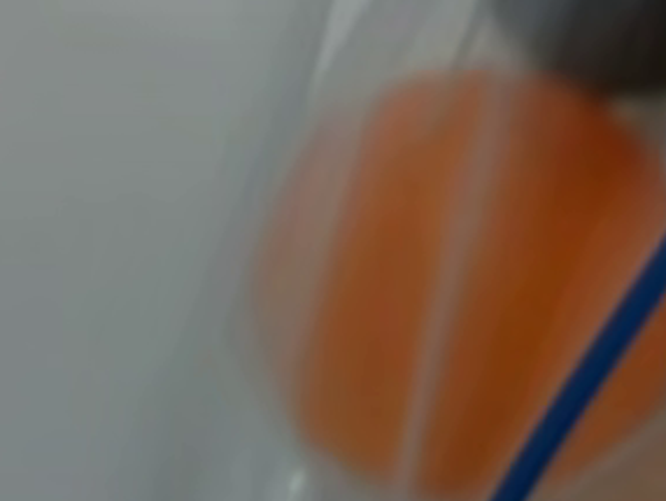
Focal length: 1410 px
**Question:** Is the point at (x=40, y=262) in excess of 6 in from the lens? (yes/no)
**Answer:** yes

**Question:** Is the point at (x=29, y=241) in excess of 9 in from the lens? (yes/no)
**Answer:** yes

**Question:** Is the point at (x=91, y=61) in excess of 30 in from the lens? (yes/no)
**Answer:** no

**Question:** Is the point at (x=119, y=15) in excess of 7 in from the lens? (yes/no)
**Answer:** yes

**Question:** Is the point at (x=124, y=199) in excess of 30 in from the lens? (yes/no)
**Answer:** no

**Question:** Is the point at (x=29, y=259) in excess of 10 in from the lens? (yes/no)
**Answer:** yes

